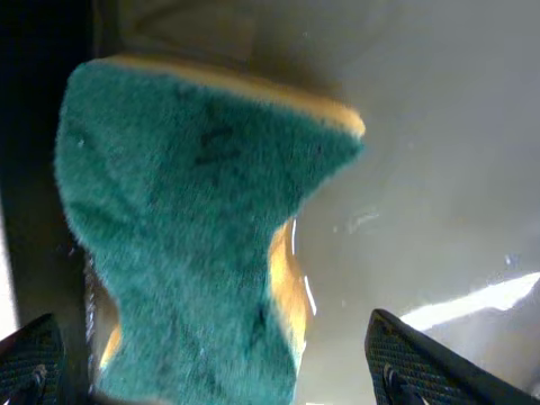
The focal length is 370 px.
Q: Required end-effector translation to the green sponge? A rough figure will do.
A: left by 1 cm / up by 4 cm / forward by 1 cm
